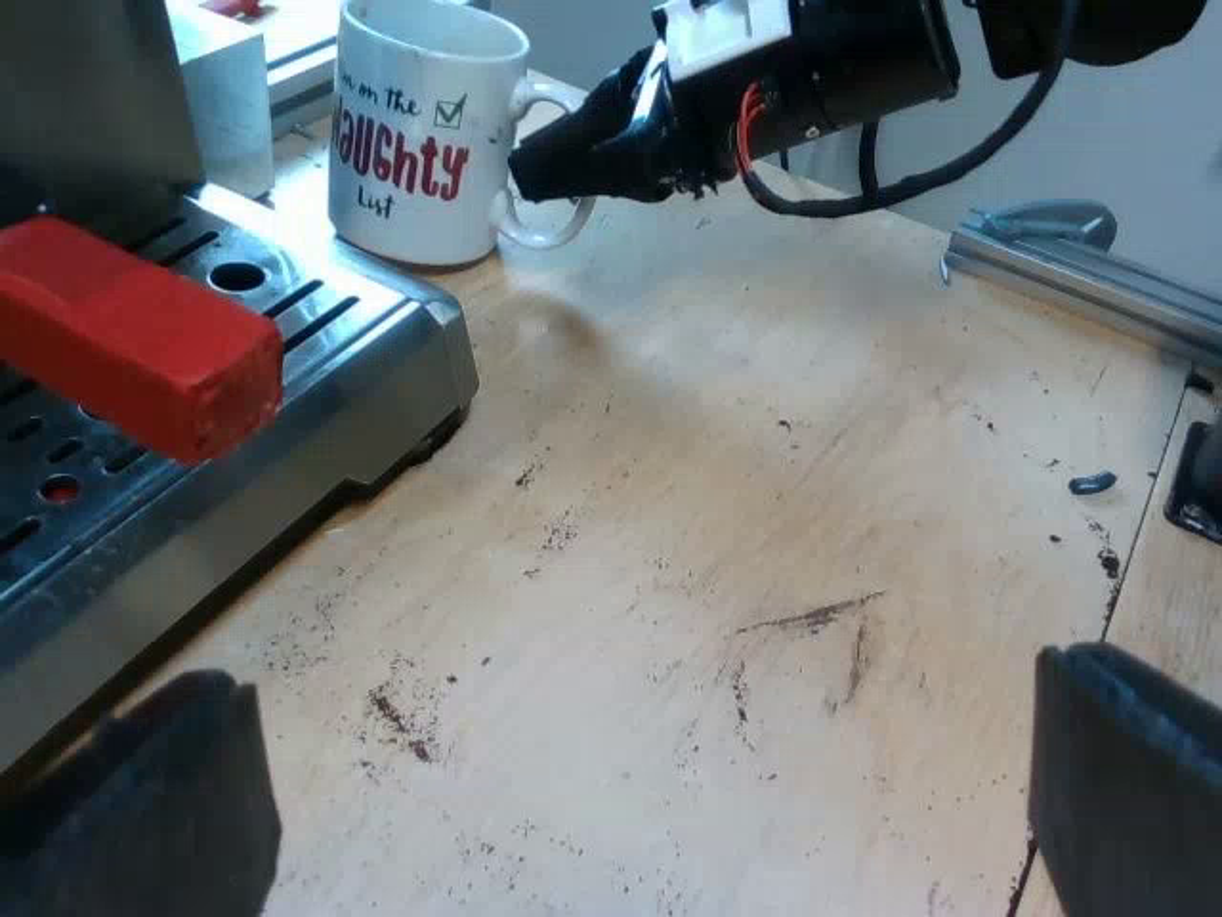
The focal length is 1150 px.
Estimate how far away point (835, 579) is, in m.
0.427
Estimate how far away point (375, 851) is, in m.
0.319
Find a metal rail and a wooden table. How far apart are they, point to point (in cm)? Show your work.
Metal rail: at (1091, 277), depth ≈ 58.9 cm
Wooden table: at (764, 516), depth ≈ 44.6 cm
Difference in the image plane ≈ 21.6 cm
Depth difference = 58.9 - 44.6 = 14.3 cm
Total distance = √(difference in the image plane² + depth difference²) = √(21.6² + 14.3²) = 25.9 cm
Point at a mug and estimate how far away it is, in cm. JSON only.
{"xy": [411, 134], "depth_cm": 48.1}
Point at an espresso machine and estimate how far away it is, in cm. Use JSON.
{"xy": [361, 365], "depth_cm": 38.8}
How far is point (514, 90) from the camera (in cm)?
49.9
